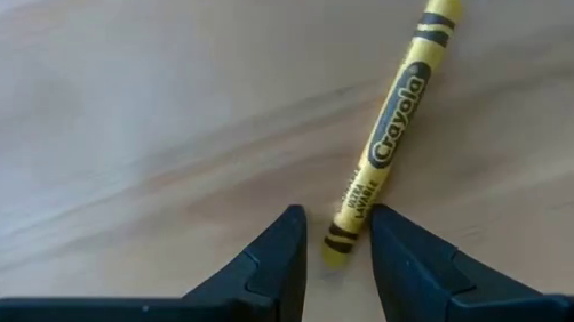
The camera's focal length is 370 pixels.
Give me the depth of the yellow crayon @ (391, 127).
roughly 3.8 inches

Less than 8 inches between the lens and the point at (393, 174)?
yes

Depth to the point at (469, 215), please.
roughly 4.1 inches

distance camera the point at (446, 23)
roughly 3.6 inches

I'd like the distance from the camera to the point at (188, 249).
roughly 4.3 inches

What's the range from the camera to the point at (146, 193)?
roughly 4.2 inches

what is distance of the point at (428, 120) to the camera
roughly 3.9 inches

